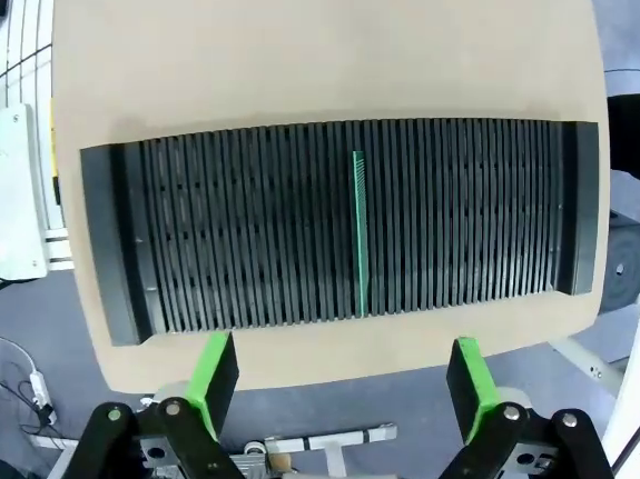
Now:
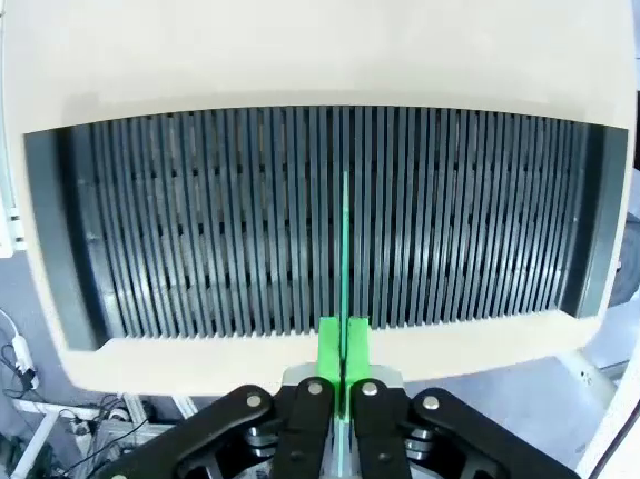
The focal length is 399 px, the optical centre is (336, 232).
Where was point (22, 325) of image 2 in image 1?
[39, 360]
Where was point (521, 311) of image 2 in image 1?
[521, 292]
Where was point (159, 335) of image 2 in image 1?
[199, 328]
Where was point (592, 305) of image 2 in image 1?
[585, 282]
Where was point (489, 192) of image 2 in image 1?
[481, 187]
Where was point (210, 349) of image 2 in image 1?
[247, 339]
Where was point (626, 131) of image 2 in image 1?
[595, 124]
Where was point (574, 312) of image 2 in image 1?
[569, 291]
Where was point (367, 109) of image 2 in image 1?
[374, 122]
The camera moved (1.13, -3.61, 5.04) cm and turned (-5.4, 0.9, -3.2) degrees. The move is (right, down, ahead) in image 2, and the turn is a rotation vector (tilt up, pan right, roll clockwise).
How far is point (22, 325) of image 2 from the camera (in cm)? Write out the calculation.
In image 1: (39, 360)
Lens distortion: too large to triangulate
Depth by eye ≈ 122.2 cm
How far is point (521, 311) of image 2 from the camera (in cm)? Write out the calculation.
In image 1: (521, 292)
Lens distortion: too large to triangulate
Depth by eye ≈ 33.7 cm
